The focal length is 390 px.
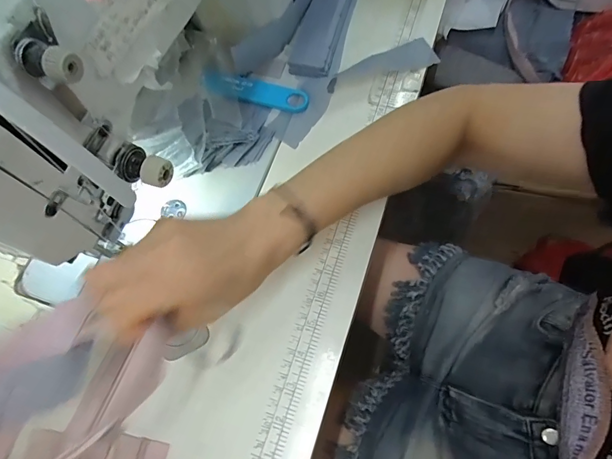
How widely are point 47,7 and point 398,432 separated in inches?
20.05

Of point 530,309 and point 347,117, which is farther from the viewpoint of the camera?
point 530,309

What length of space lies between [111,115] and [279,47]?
9.87 inches

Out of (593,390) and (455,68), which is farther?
(455,68)

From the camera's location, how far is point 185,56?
44.0 centimetres

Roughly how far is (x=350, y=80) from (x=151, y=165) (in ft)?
0.821

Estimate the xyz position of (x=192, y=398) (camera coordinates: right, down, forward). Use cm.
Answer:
(-9.1, 13.6, 32.0)

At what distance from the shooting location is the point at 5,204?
20.3 cm

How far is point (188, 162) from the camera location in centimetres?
38.5

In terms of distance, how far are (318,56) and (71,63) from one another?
306mm

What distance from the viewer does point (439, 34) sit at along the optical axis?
0.557 m

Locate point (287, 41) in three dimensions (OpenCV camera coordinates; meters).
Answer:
(-0.020, -0.212, 0.444)

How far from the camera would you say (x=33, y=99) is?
0.653 feet

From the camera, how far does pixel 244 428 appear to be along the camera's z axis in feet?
1.017

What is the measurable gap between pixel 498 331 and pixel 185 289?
0.392 meters

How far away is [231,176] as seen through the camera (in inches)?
15.85

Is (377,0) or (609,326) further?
(377,0)

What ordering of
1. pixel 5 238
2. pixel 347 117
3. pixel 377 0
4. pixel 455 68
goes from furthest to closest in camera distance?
1. pixel 455 68
2. pixel 377 0
3. pixel 347 117
4. pixel 5 238

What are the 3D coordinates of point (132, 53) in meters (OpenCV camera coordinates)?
(-0.105, -0.107, 0.244)

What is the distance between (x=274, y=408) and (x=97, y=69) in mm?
263

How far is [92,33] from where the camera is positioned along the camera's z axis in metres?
0.216

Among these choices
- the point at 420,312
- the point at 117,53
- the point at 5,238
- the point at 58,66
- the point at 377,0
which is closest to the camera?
the point at 58,66

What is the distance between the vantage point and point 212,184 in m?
0.403
